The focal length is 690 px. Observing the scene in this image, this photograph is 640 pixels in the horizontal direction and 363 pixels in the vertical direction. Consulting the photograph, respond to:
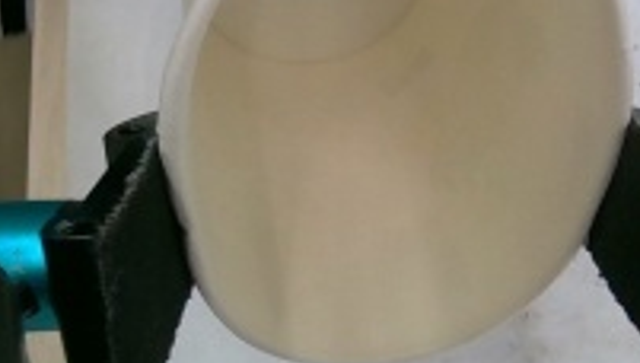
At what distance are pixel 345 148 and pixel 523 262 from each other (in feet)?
0.14

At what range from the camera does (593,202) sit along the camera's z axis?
99 millimetres

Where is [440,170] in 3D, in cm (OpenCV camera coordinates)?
(2.2, -0.2, 12.5)

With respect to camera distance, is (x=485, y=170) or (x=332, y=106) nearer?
(x=485, y=170)

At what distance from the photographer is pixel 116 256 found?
2.94 inches

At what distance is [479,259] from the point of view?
11.2 centimetres

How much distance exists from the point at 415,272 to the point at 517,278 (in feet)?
0.06

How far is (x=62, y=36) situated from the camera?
269mm

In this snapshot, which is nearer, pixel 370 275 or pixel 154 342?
pixel 154 342

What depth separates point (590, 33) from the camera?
0.306ft

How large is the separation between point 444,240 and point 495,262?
1.0cm

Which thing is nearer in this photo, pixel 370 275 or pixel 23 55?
pixel 370 275

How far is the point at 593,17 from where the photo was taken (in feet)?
0.30

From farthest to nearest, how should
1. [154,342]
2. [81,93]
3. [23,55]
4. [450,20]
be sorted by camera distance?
[23,55]
[81,93]
[450,20]
[154,342]

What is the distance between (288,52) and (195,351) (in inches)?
4.16

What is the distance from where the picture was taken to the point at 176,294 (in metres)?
0.09

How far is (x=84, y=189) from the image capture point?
0.783 feet

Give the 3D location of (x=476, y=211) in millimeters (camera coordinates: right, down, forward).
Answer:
(26, 5, 116)

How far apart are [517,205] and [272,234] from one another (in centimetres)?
3.9

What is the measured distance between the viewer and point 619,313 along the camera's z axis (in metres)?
0.22

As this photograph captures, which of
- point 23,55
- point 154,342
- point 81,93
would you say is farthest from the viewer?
point 23,55

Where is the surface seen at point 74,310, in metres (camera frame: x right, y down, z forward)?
(-0.026, 0.014, 0.074)
